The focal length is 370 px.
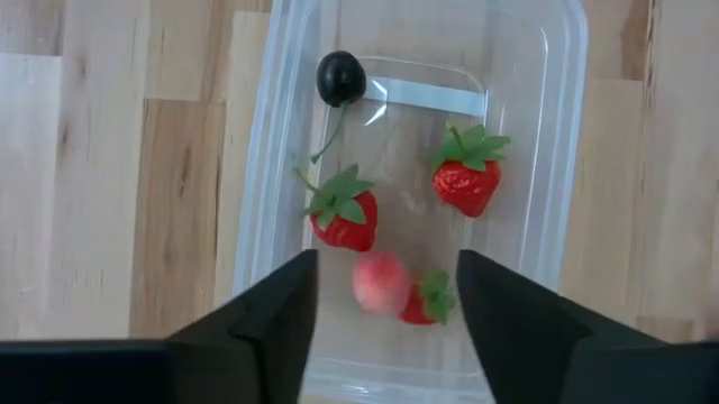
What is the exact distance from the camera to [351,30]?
0.630ft

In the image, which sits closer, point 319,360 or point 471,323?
point 471,323

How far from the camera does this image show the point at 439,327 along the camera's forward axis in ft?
0.63

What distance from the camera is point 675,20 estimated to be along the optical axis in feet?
0.64

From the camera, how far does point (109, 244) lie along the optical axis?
191 mm

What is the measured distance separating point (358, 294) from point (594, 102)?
162 millimetres

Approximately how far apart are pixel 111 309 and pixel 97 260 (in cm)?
2.7

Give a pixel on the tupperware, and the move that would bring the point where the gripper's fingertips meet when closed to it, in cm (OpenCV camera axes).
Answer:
(562, 168), offset (6.9, -3.4, 3.3)

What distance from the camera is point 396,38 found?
192 mm

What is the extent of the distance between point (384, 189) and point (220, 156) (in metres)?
0.09

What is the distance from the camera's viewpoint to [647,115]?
0.639ft

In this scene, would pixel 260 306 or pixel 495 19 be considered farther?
pixel 495 19

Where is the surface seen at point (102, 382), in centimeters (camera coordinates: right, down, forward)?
(-2.5, 1.7, 3.5)

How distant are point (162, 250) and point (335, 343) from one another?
0.10m

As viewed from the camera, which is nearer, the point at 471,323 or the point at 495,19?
the point at 471,323

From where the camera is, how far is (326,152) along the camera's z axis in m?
0.19

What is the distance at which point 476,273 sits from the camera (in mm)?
91

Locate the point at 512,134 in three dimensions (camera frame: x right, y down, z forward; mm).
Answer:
(80, -38, 193)
